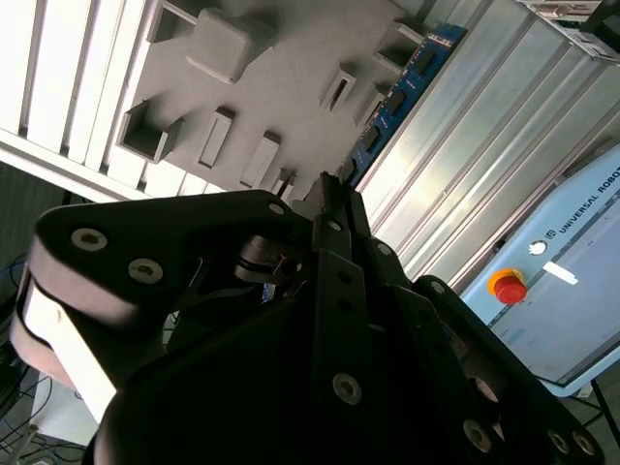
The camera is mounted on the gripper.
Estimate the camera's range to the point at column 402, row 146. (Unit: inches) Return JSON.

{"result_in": 14.4}

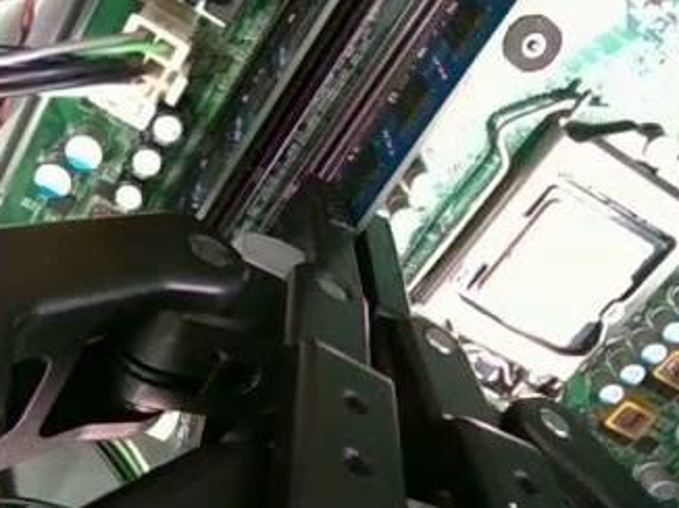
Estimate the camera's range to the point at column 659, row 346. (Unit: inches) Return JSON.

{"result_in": 8.1}

